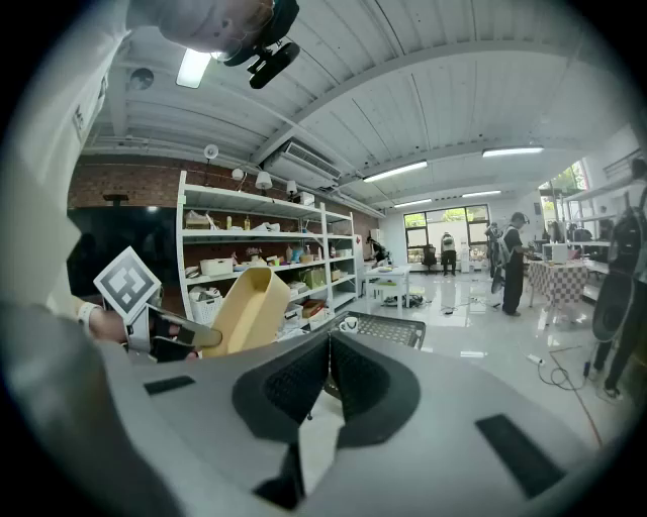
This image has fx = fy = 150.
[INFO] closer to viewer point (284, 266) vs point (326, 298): point (284, 266)
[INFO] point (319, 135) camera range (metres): 1.93
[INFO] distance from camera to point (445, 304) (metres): 2.38
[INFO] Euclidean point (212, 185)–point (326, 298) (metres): 2.82
